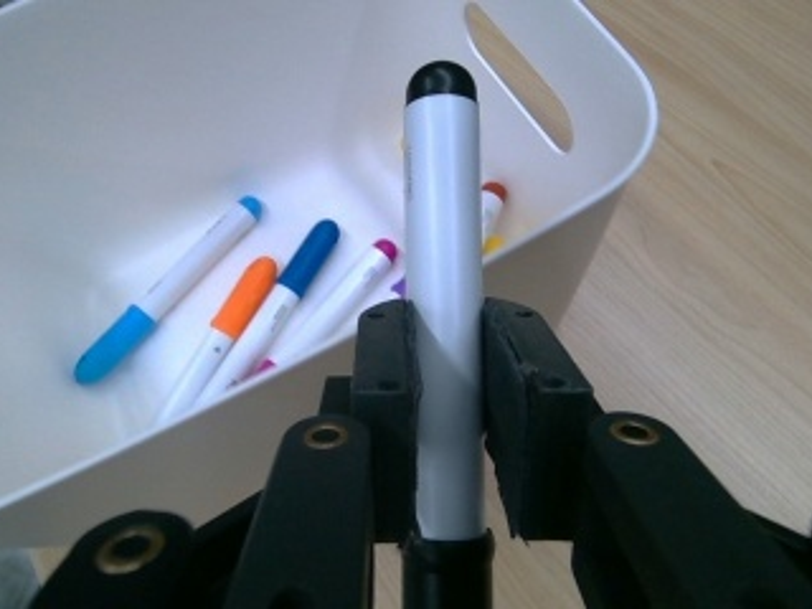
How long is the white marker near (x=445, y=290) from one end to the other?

0.088 metres.

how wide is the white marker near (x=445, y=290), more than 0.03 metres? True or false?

False.

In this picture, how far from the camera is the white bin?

0.252 metres.

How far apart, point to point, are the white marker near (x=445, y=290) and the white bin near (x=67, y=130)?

0.236 metres.

